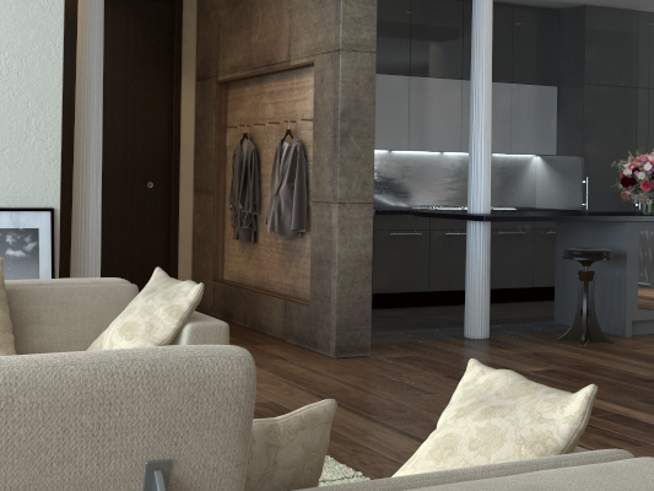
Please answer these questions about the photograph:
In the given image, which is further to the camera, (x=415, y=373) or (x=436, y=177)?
(x=436, y=177)

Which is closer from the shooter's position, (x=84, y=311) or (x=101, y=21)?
(x=84, y=311)

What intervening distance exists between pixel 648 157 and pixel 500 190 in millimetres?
2799

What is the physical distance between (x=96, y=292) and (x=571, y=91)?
7234 mm

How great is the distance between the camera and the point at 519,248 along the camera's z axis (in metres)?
10.6

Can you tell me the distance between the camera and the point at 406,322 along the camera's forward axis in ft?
29.8

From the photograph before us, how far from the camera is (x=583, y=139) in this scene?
10.8 metres

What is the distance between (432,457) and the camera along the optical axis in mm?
2368

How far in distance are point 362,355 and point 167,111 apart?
3.51 metres

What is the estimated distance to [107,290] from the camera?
4963 millimetres

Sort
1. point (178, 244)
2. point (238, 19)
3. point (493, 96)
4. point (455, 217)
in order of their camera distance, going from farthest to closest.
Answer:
point (493, 96), point (178, 244), point (238, 19), point (455, 217)

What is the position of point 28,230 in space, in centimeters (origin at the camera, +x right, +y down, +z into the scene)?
(-169, -9, 629)

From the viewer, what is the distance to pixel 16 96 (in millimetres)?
6249

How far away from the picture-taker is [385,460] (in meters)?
4.65

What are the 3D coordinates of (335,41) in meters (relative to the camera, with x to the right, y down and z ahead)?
(0.06, -1.36, 7.16)

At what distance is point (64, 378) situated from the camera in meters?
1.45

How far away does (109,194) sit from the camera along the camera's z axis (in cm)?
956

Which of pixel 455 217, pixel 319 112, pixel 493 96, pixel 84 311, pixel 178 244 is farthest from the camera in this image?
pixel 493 96

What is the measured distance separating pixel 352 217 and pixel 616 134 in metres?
4.82

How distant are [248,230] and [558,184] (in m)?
3.97

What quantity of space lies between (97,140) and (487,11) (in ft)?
10.2

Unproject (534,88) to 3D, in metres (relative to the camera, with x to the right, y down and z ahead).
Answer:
(2.14, -1.61, 11.03)

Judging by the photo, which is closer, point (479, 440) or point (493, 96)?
point (479, 440)
